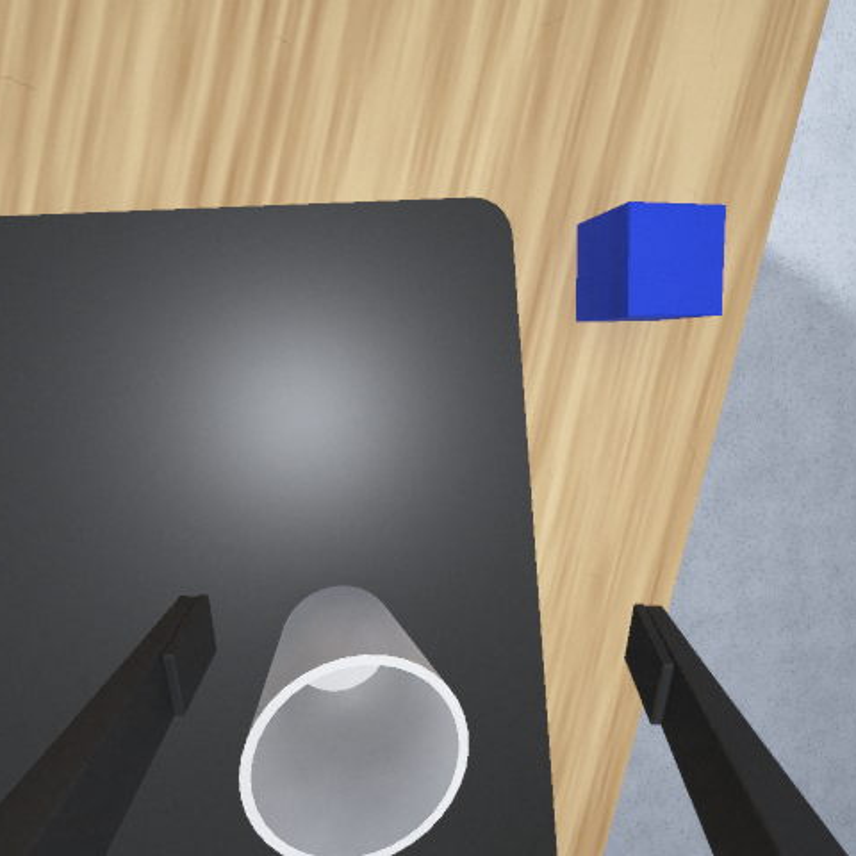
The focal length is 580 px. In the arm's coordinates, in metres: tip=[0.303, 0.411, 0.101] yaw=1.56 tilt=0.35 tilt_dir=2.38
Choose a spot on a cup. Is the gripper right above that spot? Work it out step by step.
Cup: pixel (350, 733)
Spot straight below the gripper: (367, 514)
Offset right in the image ≈ -0.009 m
Offset up in the image ≈ -0.076 m
Image right, in the arm's axes = (cos(yaw), sin(yaw)) = (cos(1.56), sin(1.56)) = (0.011, 1.000)
Image up, in the arm's axes = (-sin(yaw), cos(yaw)) = (-1.000, 0.011)
Move = offset right × image right + offset up × image up = -0.009 × (0.011, 1.000) + (-0.076) × (-1.000, 0.011) = (0.076, -0.010) m
Goal = tip + move = (0.303, 0.411) + (0.076, -0.010) = (0.379, 0.401) m
Length of the move = √(0.076² + (-0.010)²) = 0.077 m
Lined up (within 0.02 m)? 0.077 ≥ 0.02, so no
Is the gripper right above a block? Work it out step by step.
Block: pixel (650, 263)
Spot straight below the gripper: (367, 514)
Offset right in the image ≈ 0.097 m
Offset up in the image ≈ 0.100 m
Image right, in the arm's axes = (cos(yaw), sin(yaw)) = (cos(1.56), sin(1.56)) = (0.011, 1.000)
Image up, in the arm's axes = (-sin(yaw), cos(yaw)) = (-1.000, 0.011)
Move = offset right × image right + offset up × image up = 0.097 × (0.011, 1.000) + 0.100 × (-1.000, 0.011) = (-0.099, 0.098) m
Goal = tip + move = (0.303, 0.411) + (-0.099, 0.098) = (0.204, 0.509) m
Length of the move = √((-0.099)² + 0.098²) = 0.139 m
Lined up (within 0.02 m)? 0.139 ≥ 0.02, so no
